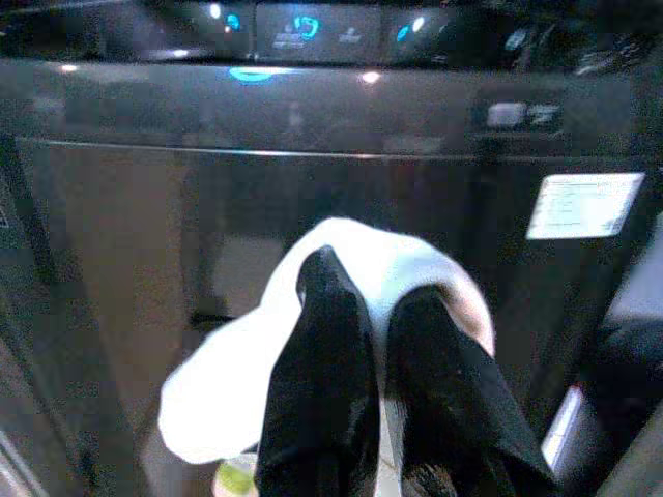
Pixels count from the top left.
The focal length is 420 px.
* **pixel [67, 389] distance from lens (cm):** 39.5
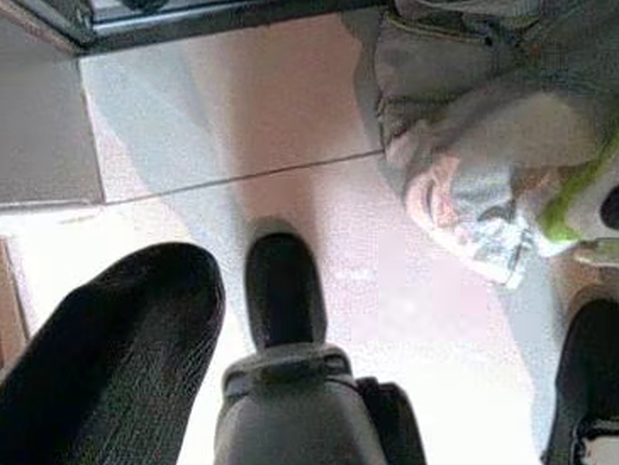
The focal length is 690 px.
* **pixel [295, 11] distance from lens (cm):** 61.5
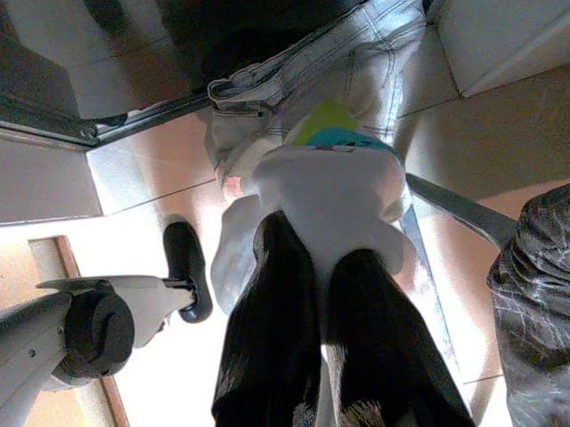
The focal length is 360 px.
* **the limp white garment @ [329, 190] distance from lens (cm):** 9.7
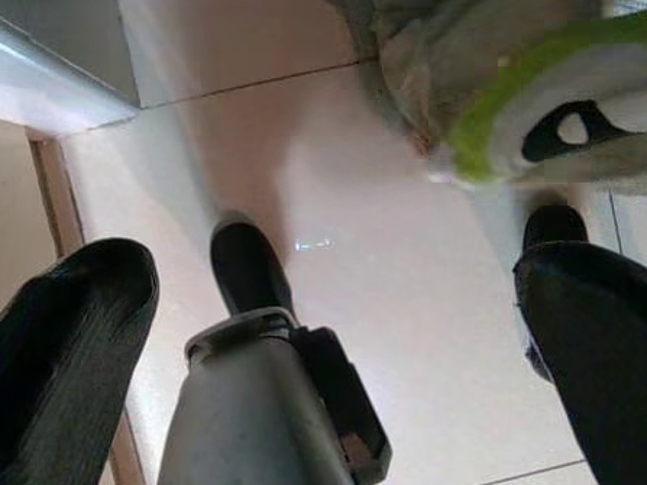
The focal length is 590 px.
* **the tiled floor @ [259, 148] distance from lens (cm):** 61.2
